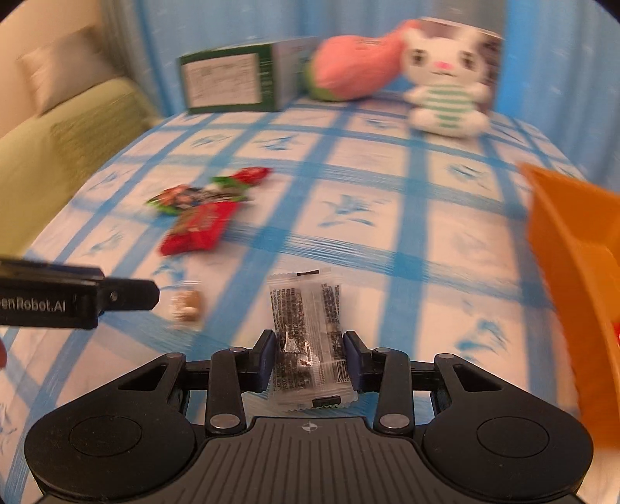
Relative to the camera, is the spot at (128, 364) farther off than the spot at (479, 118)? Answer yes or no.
No
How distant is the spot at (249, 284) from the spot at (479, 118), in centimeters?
37.6
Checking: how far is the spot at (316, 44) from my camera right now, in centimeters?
51.4
